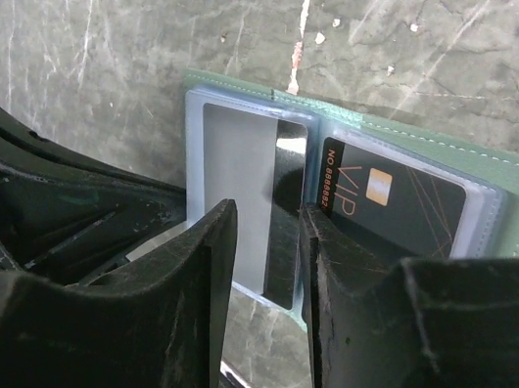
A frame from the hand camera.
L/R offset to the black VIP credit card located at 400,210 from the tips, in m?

0.041 to the right

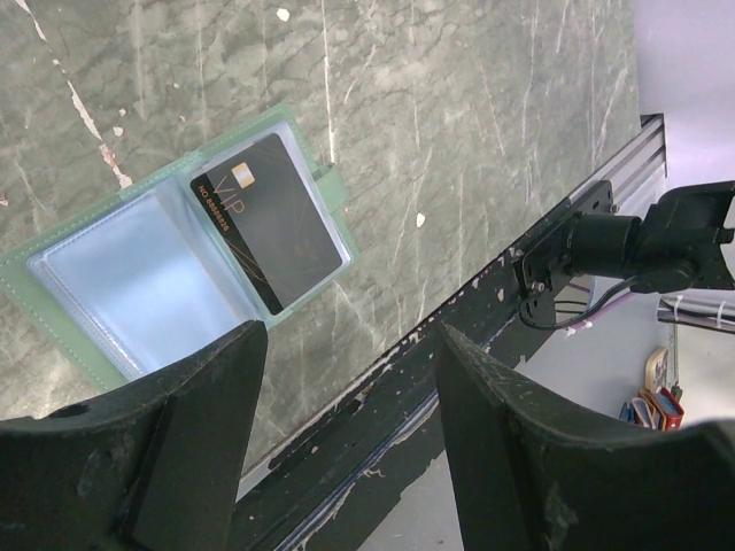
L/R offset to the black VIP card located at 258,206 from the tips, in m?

0.059 to the left

